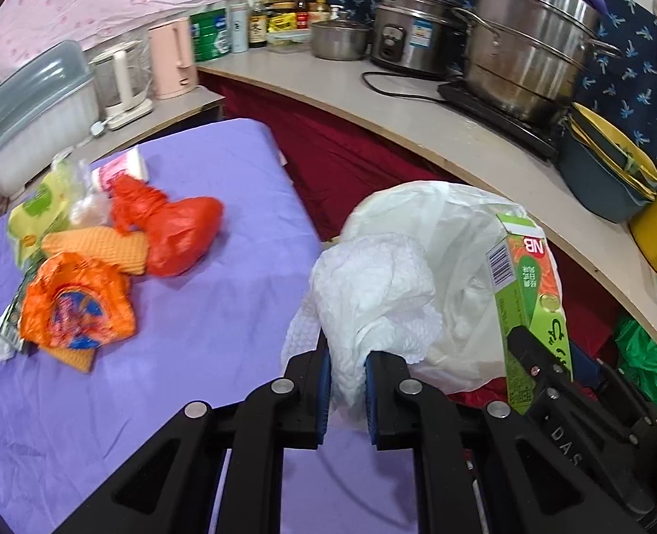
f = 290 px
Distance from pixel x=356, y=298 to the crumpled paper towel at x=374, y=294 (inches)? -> 0.3 inches.
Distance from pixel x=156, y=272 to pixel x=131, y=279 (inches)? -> 2.3 inches.
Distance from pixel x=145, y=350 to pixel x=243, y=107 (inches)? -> 30.8 inches.
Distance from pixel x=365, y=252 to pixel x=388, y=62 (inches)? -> 28.7 inches.
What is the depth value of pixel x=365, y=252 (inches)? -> 5.2 inches.
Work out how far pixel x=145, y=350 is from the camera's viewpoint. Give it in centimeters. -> 22.2 centimeters.
